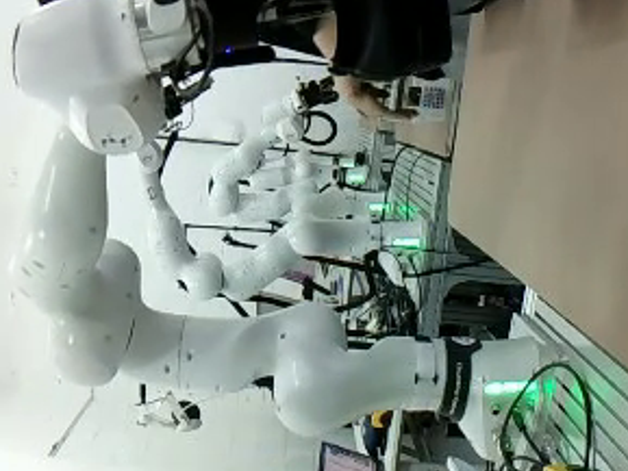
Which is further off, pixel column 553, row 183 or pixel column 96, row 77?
Pixel column 553, row 183.
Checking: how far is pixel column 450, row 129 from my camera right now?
2.087 meters.
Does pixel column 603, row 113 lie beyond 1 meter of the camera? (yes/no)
No.
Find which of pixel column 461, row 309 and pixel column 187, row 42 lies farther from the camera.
Pixel column 461, row 309.
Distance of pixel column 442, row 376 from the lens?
1.112 meters.
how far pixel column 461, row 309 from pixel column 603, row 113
1.613 meters.
